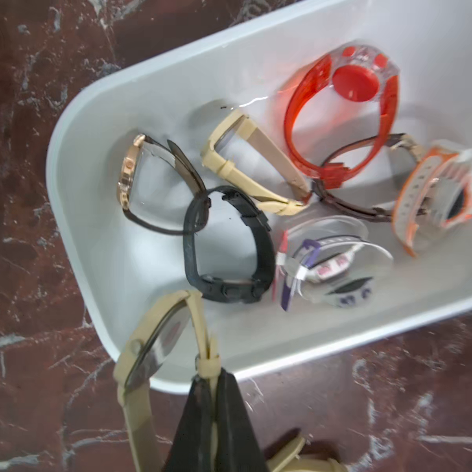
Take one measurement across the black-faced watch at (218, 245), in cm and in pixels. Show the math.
True size ~ 6.2 cm
Endpoints: (183, 249), (271, 241)
Size in the image = sqrt((271 - 183)**2 + (249 - 241)**2) = 88 px
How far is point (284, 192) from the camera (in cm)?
19.5
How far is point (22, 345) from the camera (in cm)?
21.8
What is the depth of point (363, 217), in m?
0.178
